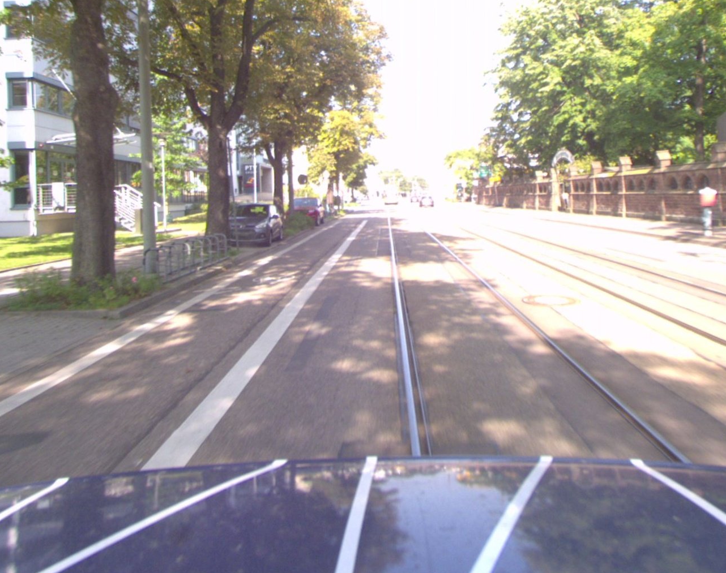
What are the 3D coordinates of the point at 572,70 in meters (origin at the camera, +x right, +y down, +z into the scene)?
(13.89, -14.09, 31.72)

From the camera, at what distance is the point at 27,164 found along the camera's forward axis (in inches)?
859

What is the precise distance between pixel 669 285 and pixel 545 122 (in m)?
36.2

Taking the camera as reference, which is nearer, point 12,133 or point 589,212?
point 12,133

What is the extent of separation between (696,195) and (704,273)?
10.6 metres

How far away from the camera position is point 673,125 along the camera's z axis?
26.0 m

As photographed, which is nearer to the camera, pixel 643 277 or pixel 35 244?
pixel 643 277

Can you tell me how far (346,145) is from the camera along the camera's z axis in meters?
39.5

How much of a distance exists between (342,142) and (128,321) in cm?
3502

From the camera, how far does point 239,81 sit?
13.9 m

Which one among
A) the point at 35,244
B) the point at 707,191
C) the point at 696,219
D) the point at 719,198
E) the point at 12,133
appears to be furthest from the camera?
the point at 12,133

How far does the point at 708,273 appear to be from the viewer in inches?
373

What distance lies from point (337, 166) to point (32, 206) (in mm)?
25858

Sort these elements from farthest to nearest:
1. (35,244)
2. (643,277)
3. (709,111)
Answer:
(709,111)
(35,244)
(643,277)

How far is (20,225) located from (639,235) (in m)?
24.8

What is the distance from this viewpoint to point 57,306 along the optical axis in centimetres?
847

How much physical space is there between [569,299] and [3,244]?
20555 mm

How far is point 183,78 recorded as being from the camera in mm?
12631

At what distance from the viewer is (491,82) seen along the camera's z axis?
51.0 m

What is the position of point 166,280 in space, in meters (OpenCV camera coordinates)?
(-4.06, -0.18, 10.94)

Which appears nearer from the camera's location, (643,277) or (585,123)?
(643,277)

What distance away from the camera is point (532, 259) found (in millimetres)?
12037

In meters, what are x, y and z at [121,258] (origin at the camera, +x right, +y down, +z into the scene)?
(-6.91, -0.86, 15.06)
